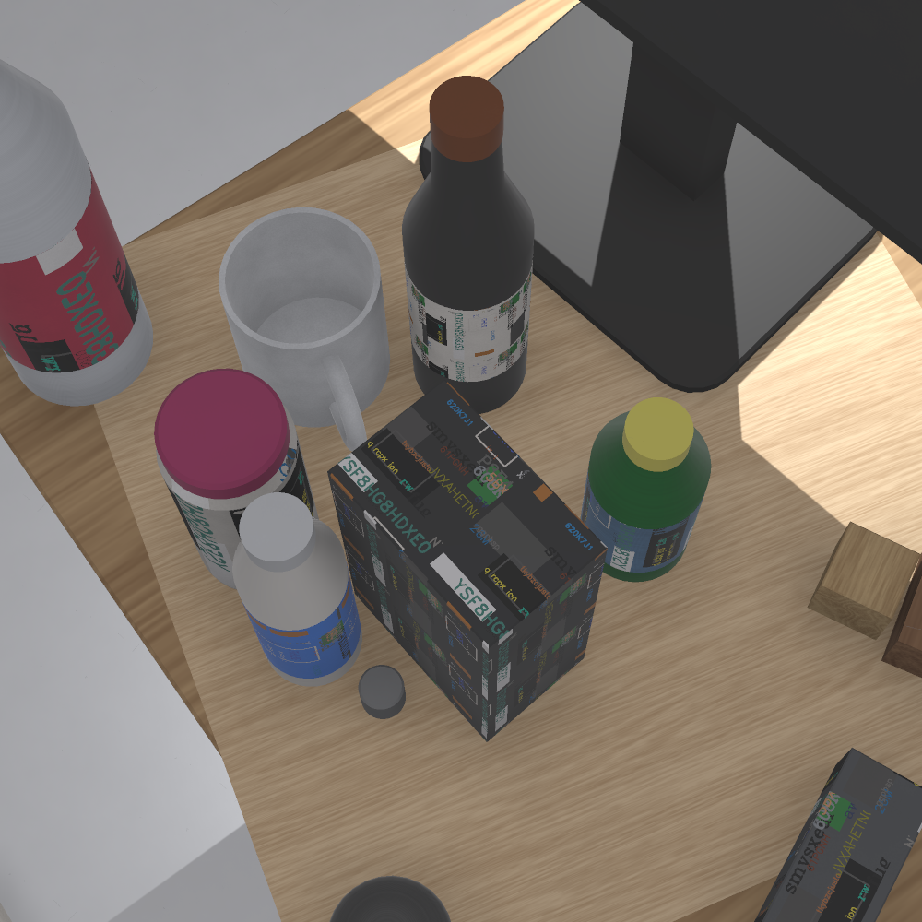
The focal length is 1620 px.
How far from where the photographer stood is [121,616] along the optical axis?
165.3 cm

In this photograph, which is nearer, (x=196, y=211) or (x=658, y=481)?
(x=658, y=481)

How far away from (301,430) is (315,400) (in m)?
0.034

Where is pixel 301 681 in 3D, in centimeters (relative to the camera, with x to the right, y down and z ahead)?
(-7.7, 10.7, 78.6)

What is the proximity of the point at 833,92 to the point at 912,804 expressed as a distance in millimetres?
319

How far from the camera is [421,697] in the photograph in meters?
0.790

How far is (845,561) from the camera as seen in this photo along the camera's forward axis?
30.56 inches

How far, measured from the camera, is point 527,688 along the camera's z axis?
2.465 ft

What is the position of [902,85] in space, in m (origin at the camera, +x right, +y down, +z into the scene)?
(0.183, -0.156, 0.671)

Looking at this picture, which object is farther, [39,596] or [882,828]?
[39,596]

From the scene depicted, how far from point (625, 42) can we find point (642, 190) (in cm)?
9.9

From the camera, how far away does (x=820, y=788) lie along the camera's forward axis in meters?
0.771

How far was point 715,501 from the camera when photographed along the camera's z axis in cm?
82.8

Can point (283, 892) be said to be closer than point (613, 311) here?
Yes

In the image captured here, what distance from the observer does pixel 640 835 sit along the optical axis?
763 mm

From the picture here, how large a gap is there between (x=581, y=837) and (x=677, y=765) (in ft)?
0.190

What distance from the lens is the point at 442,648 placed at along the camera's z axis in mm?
714
